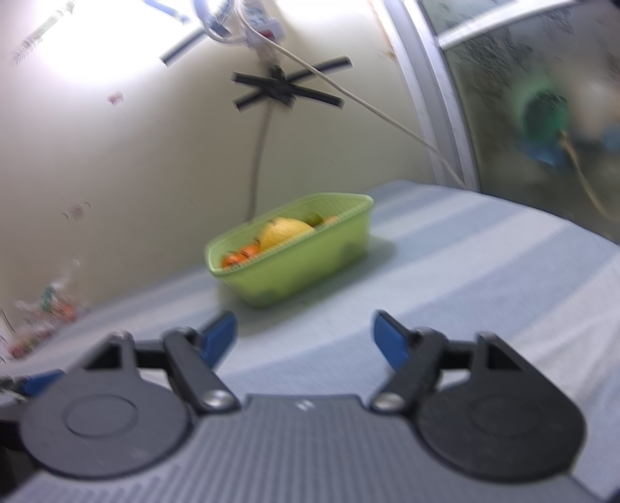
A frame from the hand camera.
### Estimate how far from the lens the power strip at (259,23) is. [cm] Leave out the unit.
36.8

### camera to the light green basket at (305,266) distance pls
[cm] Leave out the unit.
25.0

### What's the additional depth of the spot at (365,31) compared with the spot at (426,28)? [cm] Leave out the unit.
7.0

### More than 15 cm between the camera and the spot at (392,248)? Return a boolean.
true

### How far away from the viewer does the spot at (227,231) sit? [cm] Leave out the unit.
53.7

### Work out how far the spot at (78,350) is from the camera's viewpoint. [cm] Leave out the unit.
31.6

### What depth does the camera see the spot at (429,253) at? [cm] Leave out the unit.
23.8

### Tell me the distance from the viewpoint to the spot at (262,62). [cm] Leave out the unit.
44.8

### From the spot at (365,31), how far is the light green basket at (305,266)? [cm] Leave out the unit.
50.0

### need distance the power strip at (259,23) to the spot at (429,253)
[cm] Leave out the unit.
43.8

